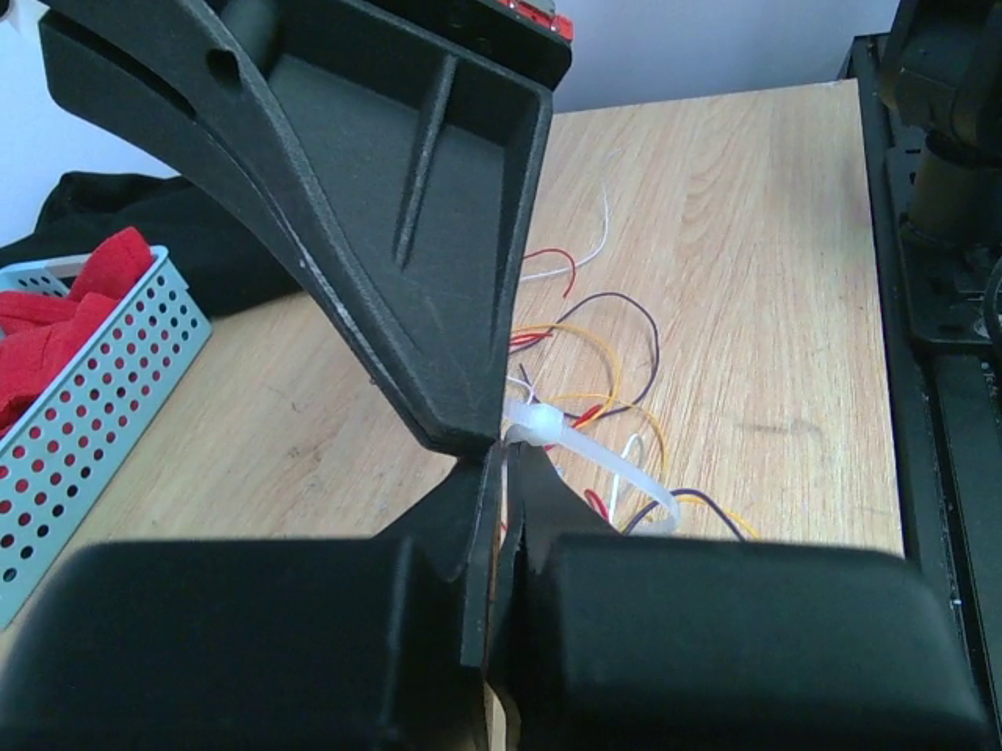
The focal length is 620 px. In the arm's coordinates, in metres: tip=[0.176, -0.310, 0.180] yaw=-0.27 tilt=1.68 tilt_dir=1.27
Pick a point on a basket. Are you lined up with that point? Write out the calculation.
Basket: at (64, 449)
Spot straight below the gripper: (476, 450)
Error right in the picture: about -0.335 m
Error up in the picture: about 0.163 m
Picture right, in the arm's axes = (cos(yaw), sin(yaw)) = (cos(-0.27), sin(-0.27)) = (0.964, -0.267)
Picture up, in the arm's axes = (-sin(yaw), cos(yaw)) = (0.267, 0.964)
Move = error right * picture right + error up * picture up = -0.335 * (0.964, -0.267) + 0.163 * (0.267, 0.964) = (-0.279, 0.247) m
Goal = tip + move = (0.176, -0.310) + (-0.279, 0.247) = (-0.103, -0.063) m
Distance to move = sqrt((-0.279)^2 + 0.247^2) = 0.373 m
Lined up (within 0.02 m)? 0.373 >= 0.02, so no
